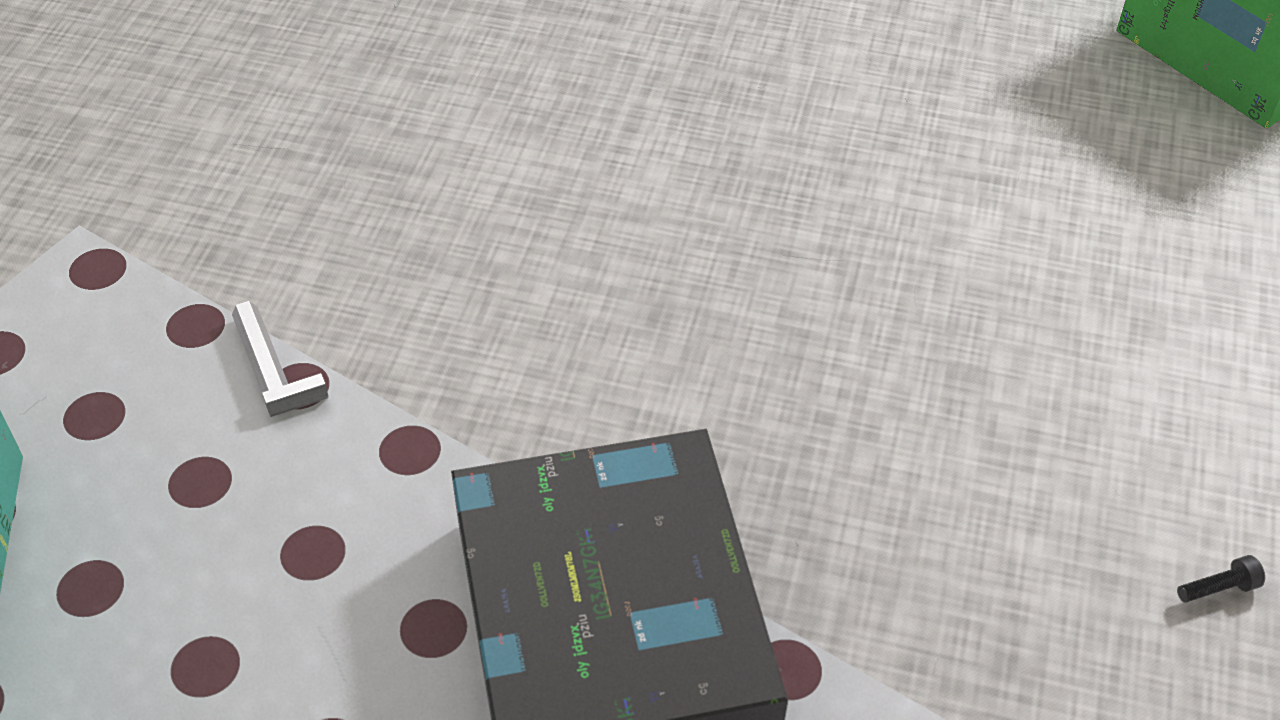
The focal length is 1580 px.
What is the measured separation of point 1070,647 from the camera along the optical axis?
0.43 meters

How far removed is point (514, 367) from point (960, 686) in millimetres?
167

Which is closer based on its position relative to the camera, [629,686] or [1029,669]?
[629,686]

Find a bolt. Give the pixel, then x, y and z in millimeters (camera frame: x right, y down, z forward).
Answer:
(1237, 575), at (166, 60, 441)

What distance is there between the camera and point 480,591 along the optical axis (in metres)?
0.41

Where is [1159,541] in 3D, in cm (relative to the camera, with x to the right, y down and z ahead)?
(15.0, 5.2, 45.6)

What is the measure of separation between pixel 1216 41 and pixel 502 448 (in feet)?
0.98

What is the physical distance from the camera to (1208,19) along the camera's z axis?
0.56 m

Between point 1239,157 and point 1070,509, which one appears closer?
point 1070,509

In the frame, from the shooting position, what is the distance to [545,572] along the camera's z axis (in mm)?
413

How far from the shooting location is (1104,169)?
55.4 centimetres

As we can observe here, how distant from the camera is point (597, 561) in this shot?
415 millimetres

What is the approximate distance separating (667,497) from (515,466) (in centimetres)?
4.3

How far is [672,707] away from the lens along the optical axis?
15.31 inches

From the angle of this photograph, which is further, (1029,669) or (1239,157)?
(1239,157)

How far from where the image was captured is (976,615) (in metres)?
0.44

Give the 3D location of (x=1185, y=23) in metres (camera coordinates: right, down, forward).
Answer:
(0.197, -0.122, 0.573)

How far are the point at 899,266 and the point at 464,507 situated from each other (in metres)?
0.18
